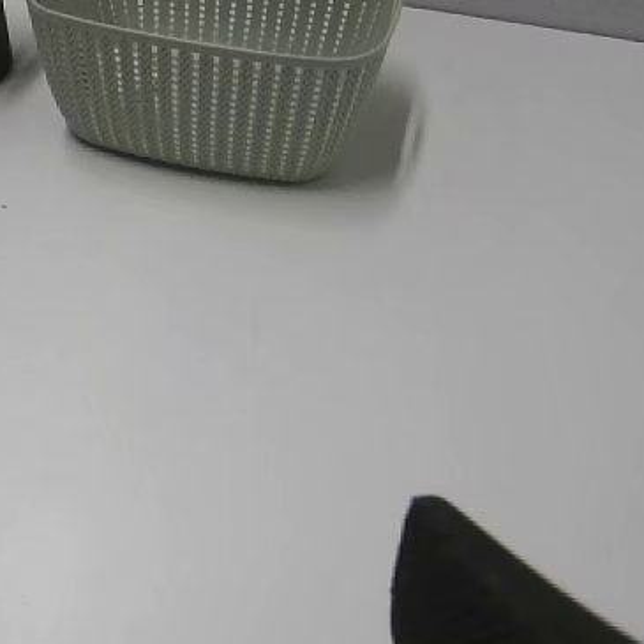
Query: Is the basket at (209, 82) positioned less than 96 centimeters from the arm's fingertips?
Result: yes
